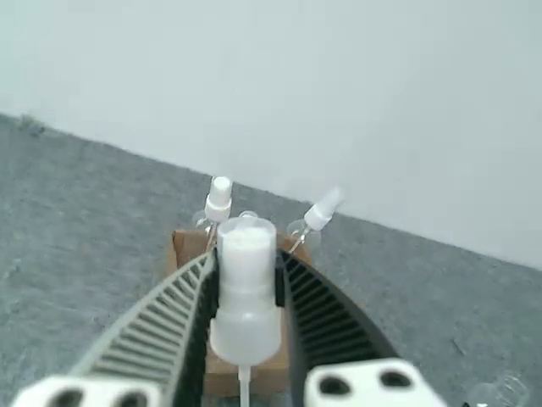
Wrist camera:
Depth of the surface at (109, 61) from the viewer? Use millimetres. Roughly is fine.
=> I'd say 503 millimeters.
Compute the depth of the surface at (91, 156) in camera coordinates. Use millimetres. Roughly is fine.
=> Estimated at 493 millimeters.
Give me the range from the camera to the surface at (190, 181). Use millimetres. Roughly is fine.
=> 526 millimeters from the camera.
Give the depth of the surface at (394, 60) relative to the camera. Use millimetres. Roughly is fine.
=> I'd say 504 millimeters.
